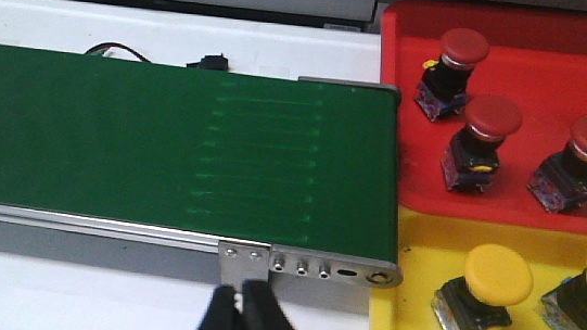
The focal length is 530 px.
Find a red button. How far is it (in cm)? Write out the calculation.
Location: (464, 46)
Edge pixels: (442, 46), (488, 46)
Apparent size = 488 − 442 = 46 px
Real size ≈ 3.5 cm
Depth = focal length × real size / apparent size = 530 × 3.5 / 46 = 40.3 cm
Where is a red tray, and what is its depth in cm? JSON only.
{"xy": [535, 66], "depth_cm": 51.8}
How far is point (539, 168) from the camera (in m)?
0.410
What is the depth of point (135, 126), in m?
0.386
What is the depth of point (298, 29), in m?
0.559
